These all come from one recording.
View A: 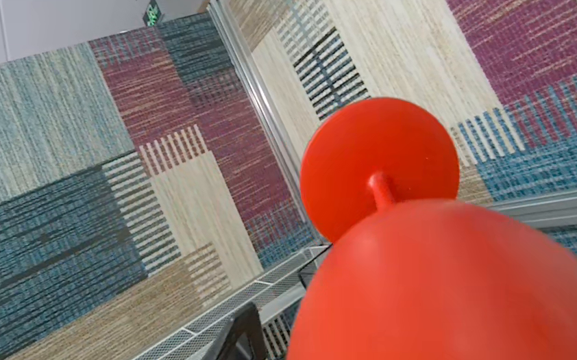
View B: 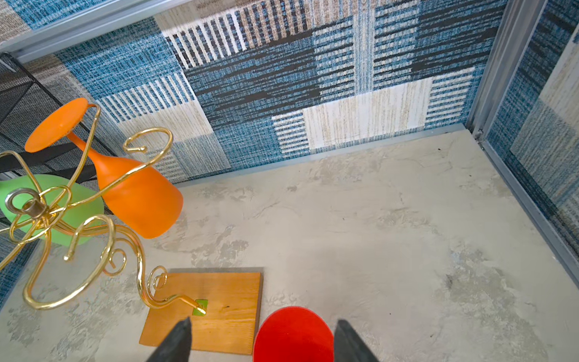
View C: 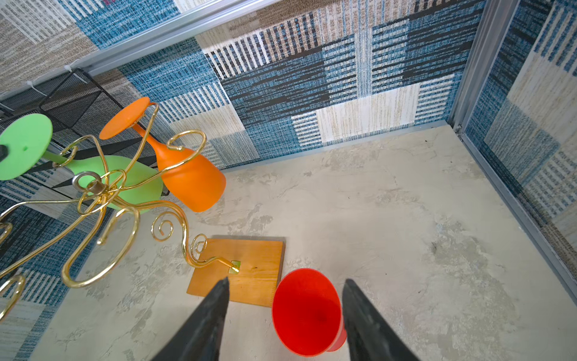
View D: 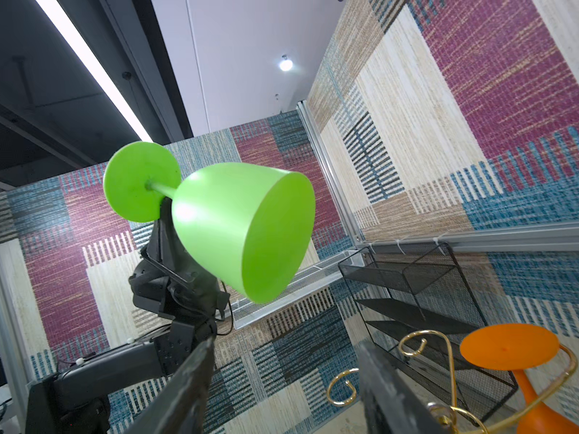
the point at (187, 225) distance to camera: 16.3 cm.
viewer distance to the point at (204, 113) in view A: 96.6 cm.
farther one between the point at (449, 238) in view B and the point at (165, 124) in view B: The point at (165, 124) in view B.
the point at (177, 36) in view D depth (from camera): 171.6 cm.
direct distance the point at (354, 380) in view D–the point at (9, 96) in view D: 369.3 cm.
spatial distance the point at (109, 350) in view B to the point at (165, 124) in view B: 44.6 cm.
